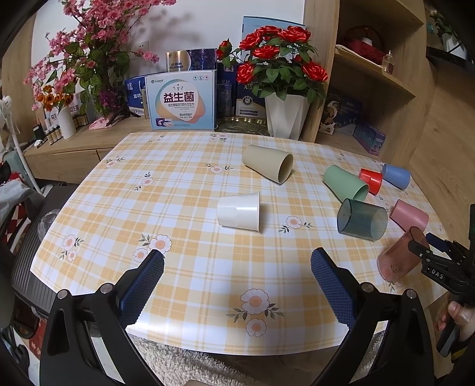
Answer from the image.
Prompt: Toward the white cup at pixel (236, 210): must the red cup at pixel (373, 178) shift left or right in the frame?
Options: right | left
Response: left

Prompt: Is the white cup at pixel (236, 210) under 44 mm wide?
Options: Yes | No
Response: No

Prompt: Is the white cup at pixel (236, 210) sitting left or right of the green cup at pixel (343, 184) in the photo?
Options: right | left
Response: left

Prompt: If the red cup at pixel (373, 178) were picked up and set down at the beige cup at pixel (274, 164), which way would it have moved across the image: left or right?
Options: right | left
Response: left

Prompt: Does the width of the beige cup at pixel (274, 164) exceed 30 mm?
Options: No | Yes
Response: Yes

